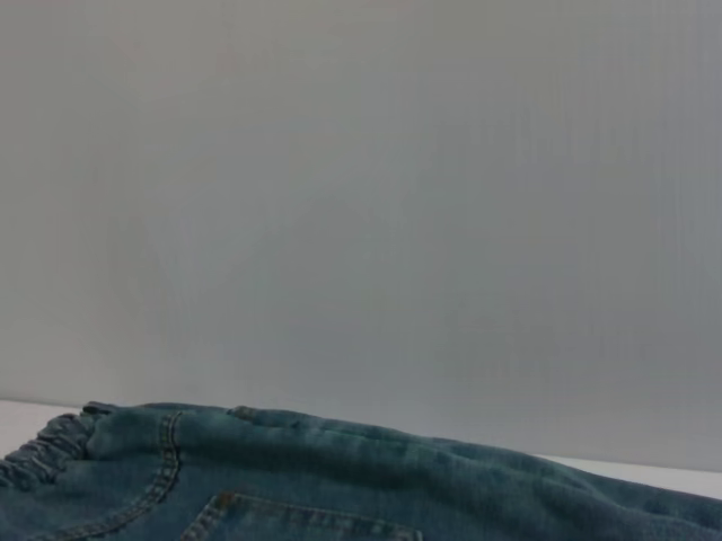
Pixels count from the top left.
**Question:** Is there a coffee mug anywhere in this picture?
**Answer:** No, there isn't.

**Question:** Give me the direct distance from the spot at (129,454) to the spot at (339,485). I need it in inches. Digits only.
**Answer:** 4.8

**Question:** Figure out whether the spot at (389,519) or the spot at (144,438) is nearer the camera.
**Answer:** spot at (389,519)

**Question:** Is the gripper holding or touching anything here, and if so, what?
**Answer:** No gripper contact is visible.

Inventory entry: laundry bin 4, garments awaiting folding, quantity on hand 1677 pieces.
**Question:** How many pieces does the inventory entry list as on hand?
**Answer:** 1677 pieces

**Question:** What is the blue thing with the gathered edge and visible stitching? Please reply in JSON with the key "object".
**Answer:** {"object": "denim garment"}

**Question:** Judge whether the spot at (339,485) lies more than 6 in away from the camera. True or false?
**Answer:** true

